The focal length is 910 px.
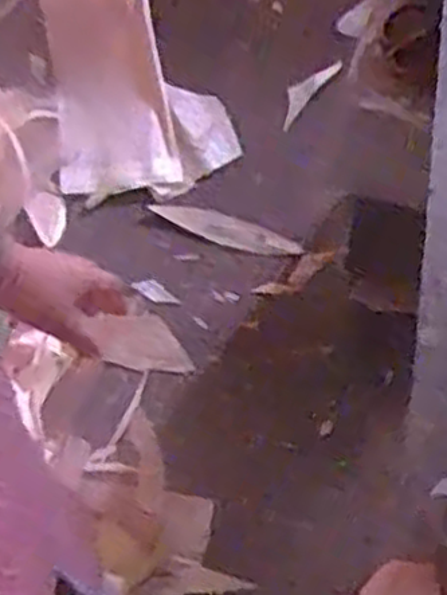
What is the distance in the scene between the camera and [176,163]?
5.649 ft

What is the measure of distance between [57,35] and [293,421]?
2.964ft

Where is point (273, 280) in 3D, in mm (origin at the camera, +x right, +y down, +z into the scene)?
(87, -30, 1595)

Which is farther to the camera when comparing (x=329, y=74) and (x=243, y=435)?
(x=329, y=74)

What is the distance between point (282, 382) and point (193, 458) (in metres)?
0.20

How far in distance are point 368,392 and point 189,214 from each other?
46.6 centimetres

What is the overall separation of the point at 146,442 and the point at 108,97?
678 mm

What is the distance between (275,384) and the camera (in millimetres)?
1523

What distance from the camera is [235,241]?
1637 millimetres

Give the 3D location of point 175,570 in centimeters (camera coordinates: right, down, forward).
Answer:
(-7.7, 42.6, 139.6)

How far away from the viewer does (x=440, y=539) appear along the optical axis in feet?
4.37

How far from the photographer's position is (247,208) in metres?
1.67

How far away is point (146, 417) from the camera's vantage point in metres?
1.53

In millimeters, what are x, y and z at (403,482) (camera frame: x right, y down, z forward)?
(282, 290, 1391)

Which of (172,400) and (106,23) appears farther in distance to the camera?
(106,23)

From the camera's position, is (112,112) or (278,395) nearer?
(278,395)

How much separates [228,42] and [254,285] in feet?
1.89

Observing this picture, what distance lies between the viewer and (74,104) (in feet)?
5.82

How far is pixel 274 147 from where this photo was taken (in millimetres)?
1699

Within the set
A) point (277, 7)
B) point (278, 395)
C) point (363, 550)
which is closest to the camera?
point (363, 550)

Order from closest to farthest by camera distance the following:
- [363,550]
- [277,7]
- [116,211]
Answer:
[363,550]
[116,211]
[277,7]

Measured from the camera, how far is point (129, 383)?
1562mm

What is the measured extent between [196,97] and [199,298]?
41.5 cm
